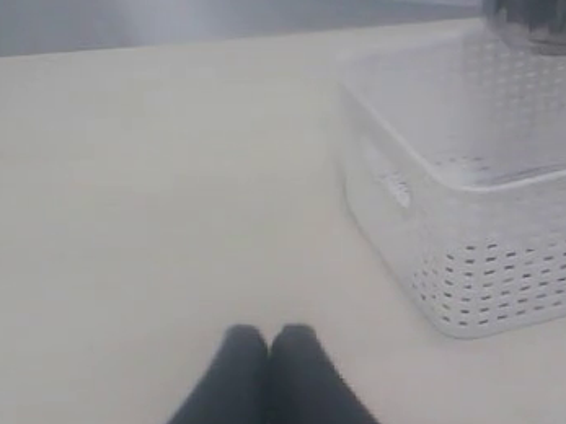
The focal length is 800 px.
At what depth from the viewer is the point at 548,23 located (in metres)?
0.359

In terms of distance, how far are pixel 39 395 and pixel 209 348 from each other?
7.9 cm

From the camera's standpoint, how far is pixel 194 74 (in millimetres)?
644

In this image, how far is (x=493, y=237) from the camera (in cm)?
34.3

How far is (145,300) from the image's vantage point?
41.6 centimetres

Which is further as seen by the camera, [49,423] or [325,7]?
[325,7]

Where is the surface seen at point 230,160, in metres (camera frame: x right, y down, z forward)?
(-0.034, -0.034, 0.526)

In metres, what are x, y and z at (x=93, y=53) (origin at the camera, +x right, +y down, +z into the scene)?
(-0.164, -0.138, 0.689)

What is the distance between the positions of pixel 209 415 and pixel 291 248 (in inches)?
14.05

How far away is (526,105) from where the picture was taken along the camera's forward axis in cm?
49.1

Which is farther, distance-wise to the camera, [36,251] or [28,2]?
[28,2]

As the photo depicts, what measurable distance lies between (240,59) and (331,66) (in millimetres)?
79

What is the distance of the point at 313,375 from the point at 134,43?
2.555 feet

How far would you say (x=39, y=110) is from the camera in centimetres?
60.2

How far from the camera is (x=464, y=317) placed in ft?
1.232

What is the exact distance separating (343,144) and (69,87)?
0.282 metres

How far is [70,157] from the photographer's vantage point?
54.2 cm

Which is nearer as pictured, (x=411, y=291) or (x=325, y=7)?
(x=411, y=291)

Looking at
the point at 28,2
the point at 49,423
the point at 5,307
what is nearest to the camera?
the point at 49,423

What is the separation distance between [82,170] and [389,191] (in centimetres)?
23.1

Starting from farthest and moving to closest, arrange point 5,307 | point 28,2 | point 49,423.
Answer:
1. point 28,2
2. point 5,307
3. point 49,423

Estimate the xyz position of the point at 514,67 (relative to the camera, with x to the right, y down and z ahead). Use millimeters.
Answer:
(138, -86, 478)

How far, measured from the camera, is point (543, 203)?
1.107ft
